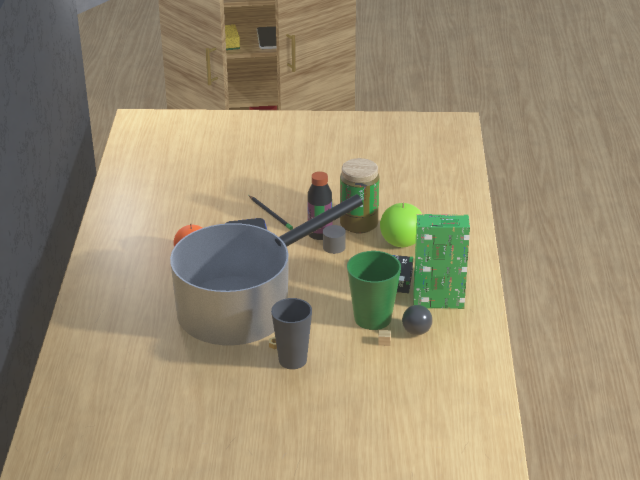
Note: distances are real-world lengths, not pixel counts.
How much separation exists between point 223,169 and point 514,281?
4.028 ft

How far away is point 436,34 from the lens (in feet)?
16.11

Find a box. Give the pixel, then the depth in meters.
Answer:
(441, 260), 2.255 meters

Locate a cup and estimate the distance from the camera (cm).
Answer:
(373, 287), 219.9 cm

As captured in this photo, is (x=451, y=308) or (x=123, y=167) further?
(x=123, y=167)

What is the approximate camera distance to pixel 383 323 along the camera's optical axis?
2262 millimetres

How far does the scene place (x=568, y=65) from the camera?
4699mm

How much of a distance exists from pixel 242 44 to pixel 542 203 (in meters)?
1.03

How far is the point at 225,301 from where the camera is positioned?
2179 mm

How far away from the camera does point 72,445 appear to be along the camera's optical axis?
2.04 meters

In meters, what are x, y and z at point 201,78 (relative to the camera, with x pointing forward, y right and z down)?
(3.883, -0.346, -0.472)

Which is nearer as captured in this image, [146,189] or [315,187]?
[315,187]

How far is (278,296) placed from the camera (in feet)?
7.32

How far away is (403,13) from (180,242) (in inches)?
116.50

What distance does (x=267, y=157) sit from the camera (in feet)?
8.97

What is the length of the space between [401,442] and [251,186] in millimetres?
779

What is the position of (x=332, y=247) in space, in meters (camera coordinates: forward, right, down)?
(2.444, 0.023, 0.014)

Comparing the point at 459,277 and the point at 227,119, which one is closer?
the point at 459,277

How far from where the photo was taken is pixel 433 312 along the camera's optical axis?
230.5cm
